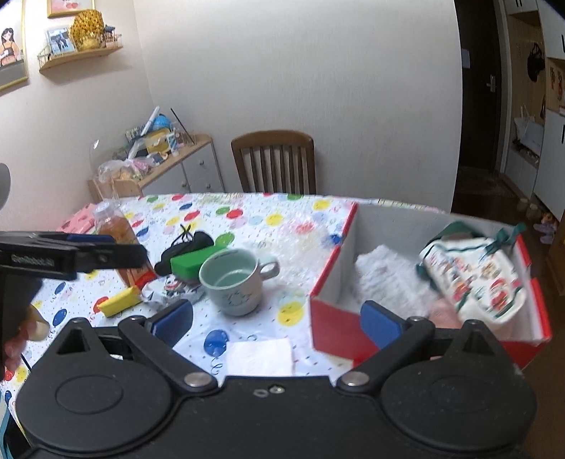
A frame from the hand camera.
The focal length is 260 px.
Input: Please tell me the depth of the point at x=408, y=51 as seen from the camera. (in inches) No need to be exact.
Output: around 35 in
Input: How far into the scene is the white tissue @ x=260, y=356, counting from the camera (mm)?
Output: around 321 mm
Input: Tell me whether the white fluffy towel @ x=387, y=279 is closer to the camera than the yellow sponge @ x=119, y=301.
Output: yes
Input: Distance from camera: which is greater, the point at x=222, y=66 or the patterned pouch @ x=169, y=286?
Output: the point at x=222, y=66
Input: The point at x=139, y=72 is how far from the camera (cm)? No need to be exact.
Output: around 116 cm
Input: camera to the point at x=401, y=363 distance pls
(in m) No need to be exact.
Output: around 0.06 m
